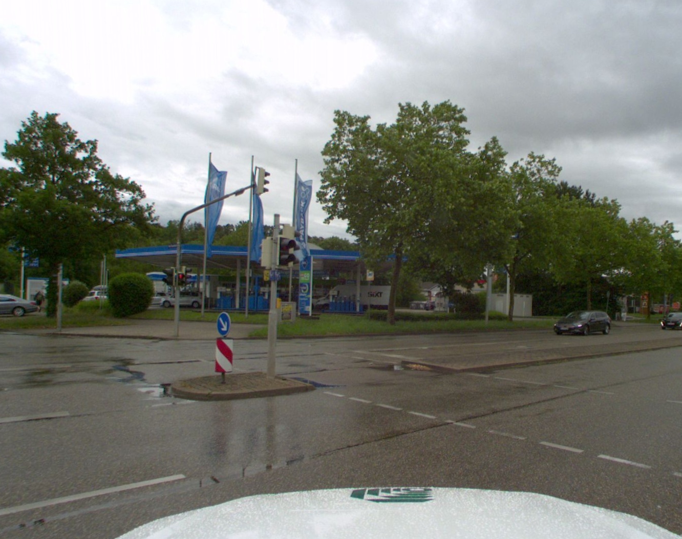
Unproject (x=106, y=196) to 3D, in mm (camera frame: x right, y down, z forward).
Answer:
(-12167, -3697, 27692)

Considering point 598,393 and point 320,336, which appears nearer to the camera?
point 598,393

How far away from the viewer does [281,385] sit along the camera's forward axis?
28.9 ft

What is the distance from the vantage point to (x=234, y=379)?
361 inches

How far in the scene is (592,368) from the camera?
11883mm

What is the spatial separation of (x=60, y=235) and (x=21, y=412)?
22941 mm

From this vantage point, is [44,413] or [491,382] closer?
[44,413]

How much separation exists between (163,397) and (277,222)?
3.78 meters

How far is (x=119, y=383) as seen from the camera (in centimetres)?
909

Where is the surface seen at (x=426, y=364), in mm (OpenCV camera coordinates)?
(2232, 2387, 12312)

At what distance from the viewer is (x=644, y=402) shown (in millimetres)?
7443

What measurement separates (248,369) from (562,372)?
7.19 meters

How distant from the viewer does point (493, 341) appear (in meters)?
21.1

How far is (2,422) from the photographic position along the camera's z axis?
624 centimetres

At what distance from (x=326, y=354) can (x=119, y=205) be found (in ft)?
62.0

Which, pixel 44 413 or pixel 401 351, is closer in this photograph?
pixel 44 413

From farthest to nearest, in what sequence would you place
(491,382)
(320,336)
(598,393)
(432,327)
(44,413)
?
(432,327)
(320,336)
(491,382)
(598,393)
(44,413)

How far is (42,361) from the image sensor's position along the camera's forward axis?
12357mm

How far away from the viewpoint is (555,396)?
7.90 meters

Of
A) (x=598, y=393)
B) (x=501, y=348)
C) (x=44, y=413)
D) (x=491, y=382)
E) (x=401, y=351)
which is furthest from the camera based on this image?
(x=501, y=348)

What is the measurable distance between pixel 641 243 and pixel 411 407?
4181 cm

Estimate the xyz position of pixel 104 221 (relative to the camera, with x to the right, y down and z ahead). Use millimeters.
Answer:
(-12999, -2525, 29224)

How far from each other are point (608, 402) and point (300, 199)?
26465mm
